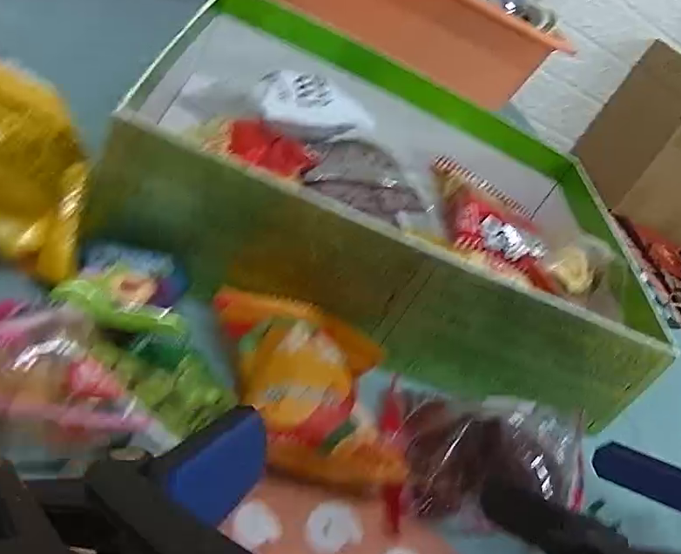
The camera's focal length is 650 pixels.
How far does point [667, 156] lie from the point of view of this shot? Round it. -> 0.81 meters or so.
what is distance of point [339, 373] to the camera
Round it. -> Estimated at 0.23 meters.
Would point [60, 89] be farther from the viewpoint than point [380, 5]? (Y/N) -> N.
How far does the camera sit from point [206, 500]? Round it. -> 0.11 meters from the camera.
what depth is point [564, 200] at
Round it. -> Roughly 0.44 meters.
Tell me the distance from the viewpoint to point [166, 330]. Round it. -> 0.21 meters from the camera.
